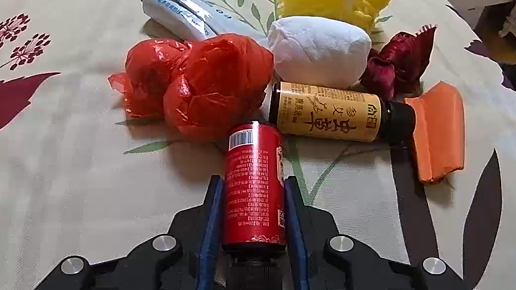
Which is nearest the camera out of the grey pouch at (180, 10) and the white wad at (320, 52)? That would be the white wad.
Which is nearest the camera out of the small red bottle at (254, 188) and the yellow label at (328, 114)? That would be the small red bottle.
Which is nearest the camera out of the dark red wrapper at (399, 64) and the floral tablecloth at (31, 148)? That would be the floral tablecloth.
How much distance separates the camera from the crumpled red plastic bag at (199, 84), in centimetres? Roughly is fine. Looks like 12 cm.
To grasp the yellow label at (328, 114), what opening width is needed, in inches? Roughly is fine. Approximately 1 in.
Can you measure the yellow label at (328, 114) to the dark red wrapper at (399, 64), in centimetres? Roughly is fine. roughly 7 cm
